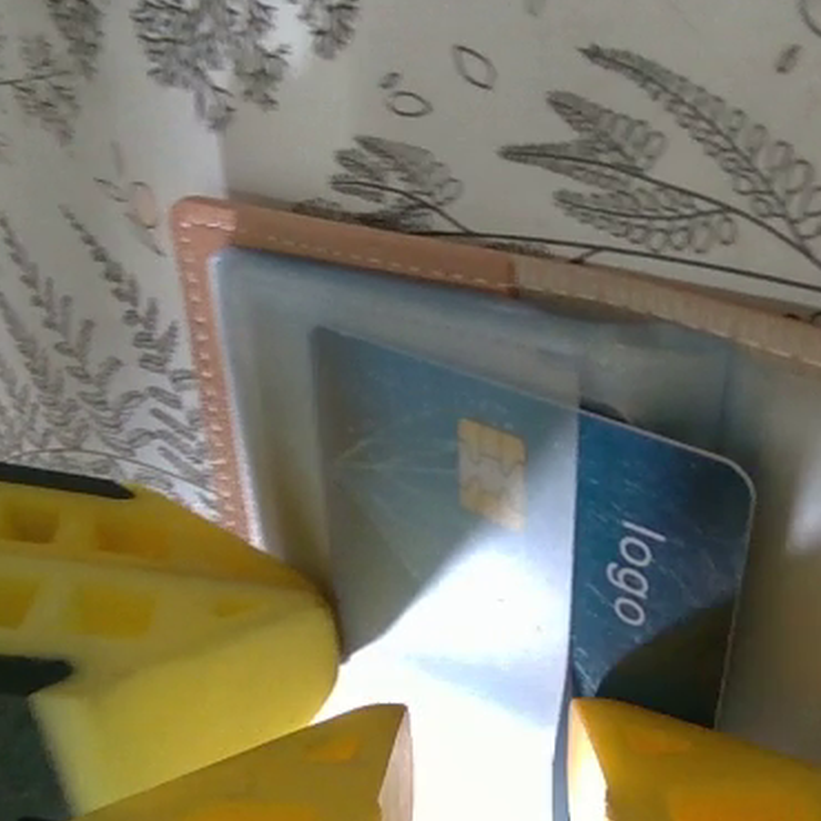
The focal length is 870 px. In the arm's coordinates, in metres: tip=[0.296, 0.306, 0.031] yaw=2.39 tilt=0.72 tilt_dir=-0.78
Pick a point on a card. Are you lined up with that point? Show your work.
Card: pixel (653, 549)
Where the gripper would land, going straight down: (545, 694)
Error right in the picture ≈ 0.011 m
Error up in the picture ≈ 0.024 m
Picture right, in the arm's axes = (cos(yaw), sin(yaw)) = (cos(2.39), sin(2.39)) = (-0.731, 0.683)
Picture up, in the arm's axes = (-sin(yaw), cos(yaw)) = (-0.683, -0.731)
Move = error right * picture right + error up * picture up = 0.011 * (-0.731, 0.683) + 0.024 * (-0.683, -0.731) = (-0.024, -0.010) m
Goal = tip + move = (0.296, 0.306) + (-0.024, -0.010) = (0.272, 0.296) m
Distance to move = sqrt((-0.024)^2 + (-0.010)^2) = 0.026 m
Lined up (within 0.02 m)? 0.026 >= 0.02, so no
